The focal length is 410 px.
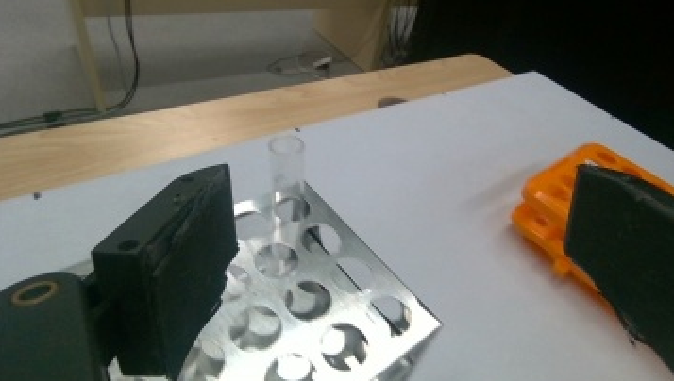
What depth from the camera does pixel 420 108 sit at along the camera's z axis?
1.460ft

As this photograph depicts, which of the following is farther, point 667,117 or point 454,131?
point 667,117

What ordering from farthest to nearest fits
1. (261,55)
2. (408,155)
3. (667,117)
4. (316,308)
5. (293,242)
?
(261,55)
(667,117)
(408,155)
(293,242)
(316,308)

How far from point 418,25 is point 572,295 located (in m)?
1.351

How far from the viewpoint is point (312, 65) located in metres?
1.980

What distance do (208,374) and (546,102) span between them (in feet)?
1.662

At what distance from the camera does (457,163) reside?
38.1 centimetres

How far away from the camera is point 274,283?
170mm

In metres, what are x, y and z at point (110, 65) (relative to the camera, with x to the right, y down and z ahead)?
(-0.890, -0.495, 1.639)

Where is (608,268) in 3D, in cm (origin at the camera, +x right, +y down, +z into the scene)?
(5.7, 1.7, 8.3)

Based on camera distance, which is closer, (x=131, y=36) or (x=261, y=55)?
(x=131, y=36)

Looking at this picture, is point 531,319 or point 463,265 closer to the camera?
point 531,319

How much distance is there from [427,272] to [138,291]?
23.9 centimetres

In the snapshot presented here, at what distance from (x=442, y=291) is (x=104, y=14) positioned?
142.1 centimetres

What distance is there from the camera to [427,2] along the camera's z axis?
1379 millimetres

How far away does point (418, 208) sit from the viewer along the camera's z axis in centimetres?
32.6

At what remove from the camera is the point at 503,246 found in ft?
1.014

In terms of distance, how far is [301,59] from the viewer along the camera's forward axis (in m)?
2.009

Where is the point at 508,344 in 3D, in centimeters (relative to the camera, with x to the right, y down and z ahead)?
(10.6, 9.5, 24.8)

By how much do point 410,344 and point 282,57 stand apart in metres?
1.987

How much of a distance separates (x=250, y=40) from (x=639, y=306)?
2.214 metres

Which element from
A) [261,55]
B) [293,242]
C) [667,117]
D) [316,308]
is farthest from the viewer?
[261,55]

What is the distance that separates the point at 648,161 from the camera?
432 mm
